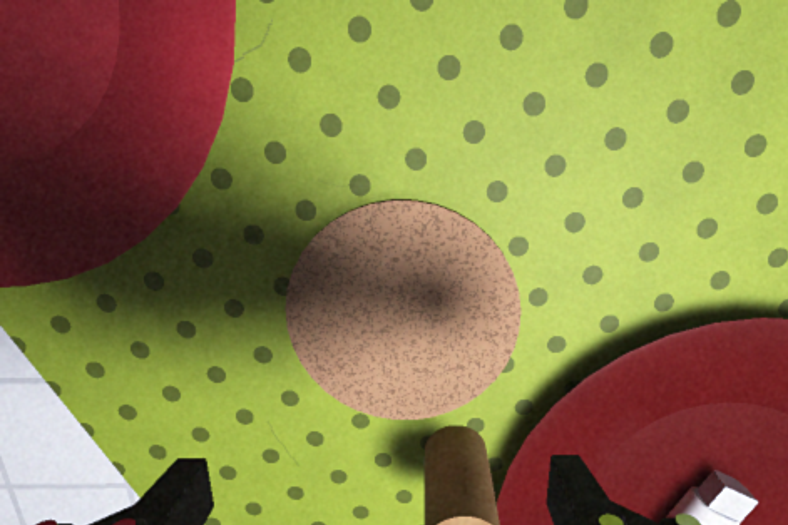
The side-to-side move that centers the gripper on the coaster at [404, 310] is 4 millimeters to the right.
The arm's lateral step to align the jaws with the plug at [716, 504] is 140 millimeters to the right.
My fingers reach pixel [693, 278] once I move 121 millimeters to the right, 25 millimeters up and 96 millimeters forward.
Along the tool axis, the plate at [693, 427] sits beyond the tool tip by 94 millimeters.
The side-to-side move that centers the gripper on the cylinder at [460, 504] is 25 millimeters to the right.
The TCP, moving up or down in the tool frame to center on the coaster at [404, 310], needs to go 13 millimeters up.
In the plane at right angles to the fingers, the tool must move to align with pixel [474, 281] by 32 millimeters to the right and 25 millimeters up.
